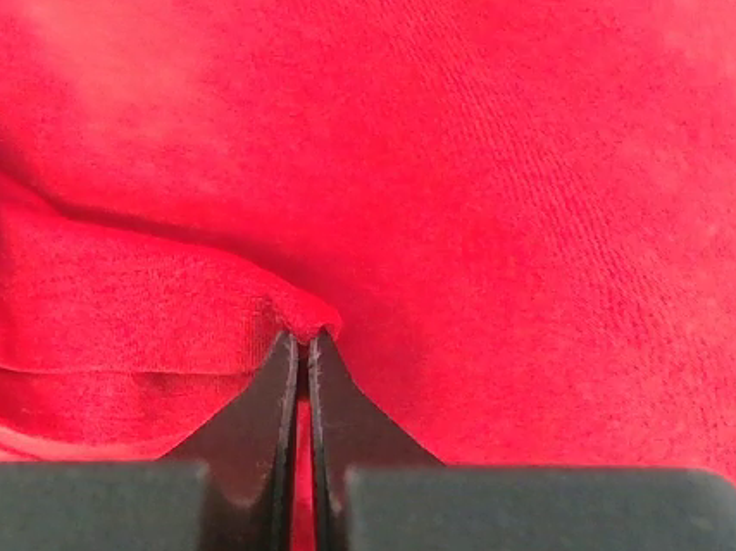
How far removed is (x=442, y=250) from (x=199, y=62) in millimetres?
70

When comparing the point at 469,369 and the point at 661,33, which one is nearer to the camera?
the point at 661,33

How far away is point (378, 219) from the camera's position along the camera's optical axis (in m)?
0.155

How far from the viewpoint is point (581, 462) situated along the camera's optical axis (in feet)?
0.538

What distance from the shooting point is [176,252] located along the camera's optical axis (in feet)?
0.536

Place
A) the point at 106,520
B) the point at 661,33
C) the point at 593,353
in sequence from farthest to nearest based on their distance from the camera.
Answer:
the point at 593,353, the point at 661,33, the point at 106,520

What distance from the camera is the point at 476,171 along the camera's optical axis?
149 mm

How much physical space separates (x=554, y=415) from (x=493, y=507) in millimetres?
135

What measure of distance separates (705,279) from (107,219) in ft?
0.456

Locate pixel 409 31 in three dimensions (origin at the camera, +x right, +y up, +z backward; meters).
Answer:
(0.009, 0.051, -0.143)

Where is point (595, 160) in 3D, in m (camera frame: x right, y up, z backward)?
(0.047, 0.024, -0.144)

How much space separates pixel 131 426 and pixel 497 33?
5.14 inches

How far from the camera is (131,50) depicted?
0.154m

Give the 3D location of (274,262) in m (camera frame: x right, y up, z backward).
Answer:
(-0.023, 0.003, -0.163)

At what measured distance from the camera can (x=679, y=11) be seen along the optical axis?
0.134 metres

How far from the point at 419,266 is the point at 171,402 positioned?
74 mm

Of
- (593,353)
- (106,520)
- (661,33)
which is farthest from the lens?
(593,353)

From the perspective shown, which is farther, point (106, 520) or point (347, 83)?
point (347, 83)

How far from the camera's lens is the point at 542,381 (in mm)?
159

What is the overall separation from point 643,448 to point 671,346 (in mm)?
25

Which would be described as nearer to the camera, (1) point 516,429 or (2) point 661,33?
(2) point 661,33

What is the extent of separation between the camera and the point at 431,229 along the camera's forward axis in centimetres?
15.4

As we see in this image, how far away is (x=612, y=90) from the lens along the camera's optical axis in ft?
0.458
